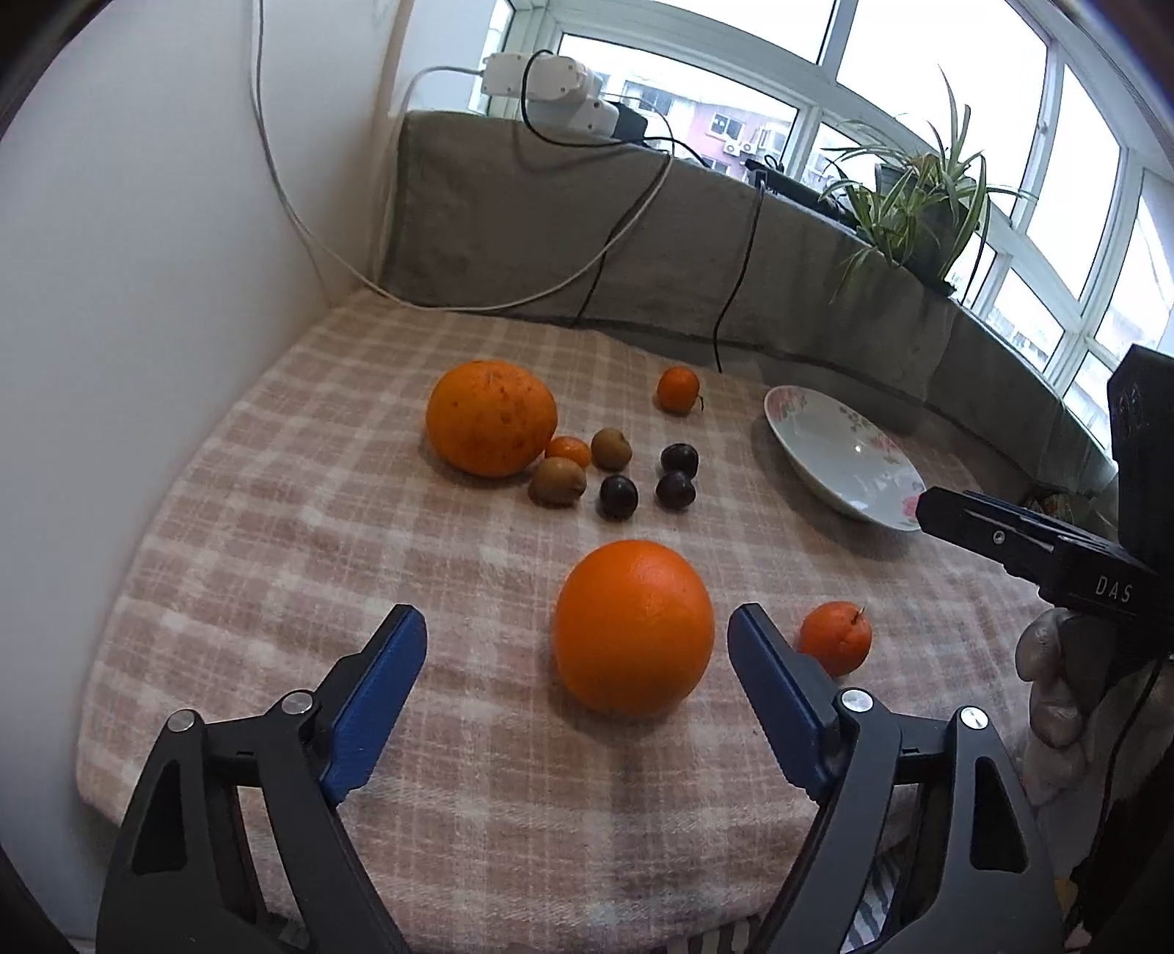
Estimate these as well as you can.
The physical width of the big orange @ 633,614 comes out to 6 centimeters.
